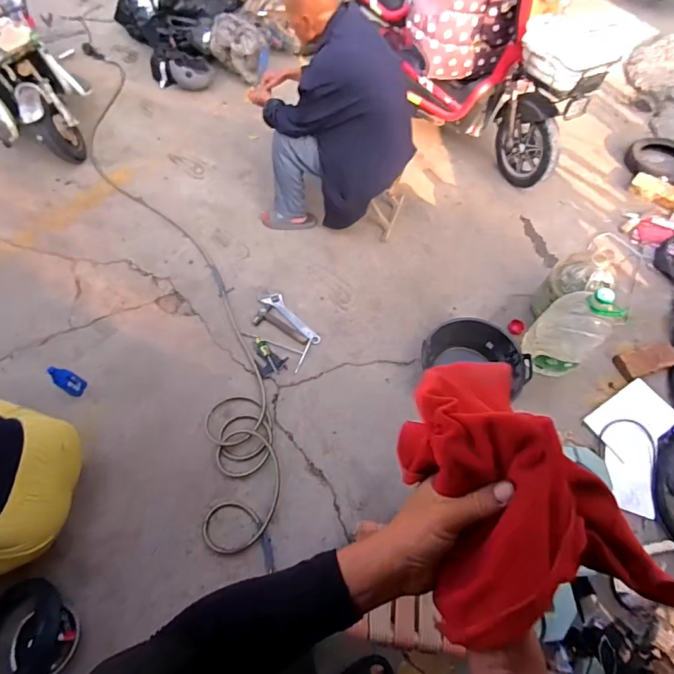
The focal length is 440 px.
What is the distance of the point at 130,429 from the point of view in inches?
61.53

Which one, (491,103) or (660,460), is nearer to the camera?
(660,460)

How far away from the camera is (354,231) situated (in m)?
1.93

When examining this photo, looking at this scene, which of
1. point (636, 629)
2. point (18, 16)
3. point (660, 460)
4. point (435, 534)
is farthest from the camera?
point (18, 16)

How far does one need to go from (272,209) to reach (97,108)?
1236 mm

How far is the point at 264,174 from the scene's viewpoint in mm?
2078

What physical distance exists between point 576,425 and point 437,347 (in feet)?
1.87

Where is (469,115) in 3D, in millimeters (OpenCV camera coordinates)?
(621, -1034, 2034)

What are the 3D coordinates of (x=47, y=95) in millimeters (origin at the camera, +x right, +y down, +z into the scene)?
(-1363, -1137, 2050)

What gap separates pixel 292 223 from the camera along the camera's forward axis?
1979 millimetres

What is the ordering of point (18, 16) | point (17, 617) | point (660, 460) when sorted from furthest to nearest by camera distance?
point (18, 16) → point (660, 460) → point (17, 617)

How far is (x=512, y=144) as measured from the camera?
6.547 ft

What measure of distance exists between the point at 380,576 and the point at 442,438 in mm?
124

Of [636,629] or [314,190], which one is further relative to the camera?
[314,190]

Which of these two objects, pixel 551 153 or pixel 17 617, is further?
pixel 551 153

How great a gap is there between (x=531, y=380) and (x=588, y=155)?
129.9 centimetres

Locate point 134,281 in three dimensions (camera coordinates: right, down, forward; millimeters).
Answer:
(-877, -241, 1881)

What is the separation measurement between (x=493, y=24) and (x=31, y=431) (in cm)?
221.8

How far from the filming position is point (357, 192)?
175.5cm

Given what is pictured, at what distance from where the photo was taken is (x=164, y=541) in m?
1.38

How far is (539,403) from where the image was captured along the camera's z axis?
1.58m

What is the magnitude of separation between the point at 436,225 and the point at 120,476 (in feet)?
5.35
